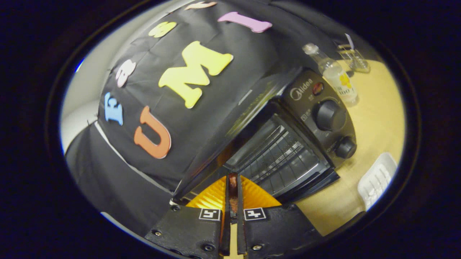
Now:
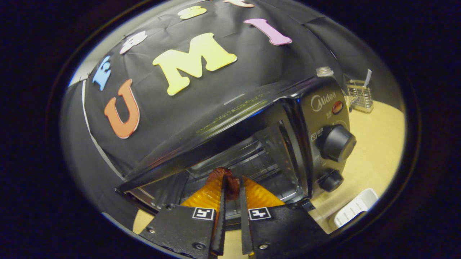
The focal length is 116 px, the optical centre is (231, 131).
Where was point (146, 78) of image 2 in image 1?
[160, 100]
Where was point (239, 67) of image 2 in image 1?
[238, 63]
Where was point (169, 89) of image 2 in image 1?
[187, 103]
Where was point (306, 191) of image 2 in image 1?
[326, 162]
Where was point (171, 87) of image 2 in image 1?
[188, 101]
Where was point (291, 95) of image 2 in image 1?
[277, 94]
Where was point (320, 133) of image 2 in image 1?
[309, 113]
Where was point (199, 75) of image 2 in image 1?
[207, 82]
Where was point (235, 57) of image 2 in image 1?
[231, 56]
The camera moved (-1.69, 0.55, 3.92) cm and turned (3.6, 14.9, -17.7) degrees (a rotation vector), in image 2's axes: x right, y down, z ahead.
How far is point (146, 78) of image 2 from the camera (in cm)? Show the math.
Match in image 1: (160, 100)
Lens distortion: too large to triangulate
Depth by eye ≈ 37.6 cm
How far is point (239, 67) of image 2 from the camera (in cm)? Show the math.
Match in image 1: (238, 63)
Lens distortion: too large to triangulate
Depth by eye ≈ 42.4 cm
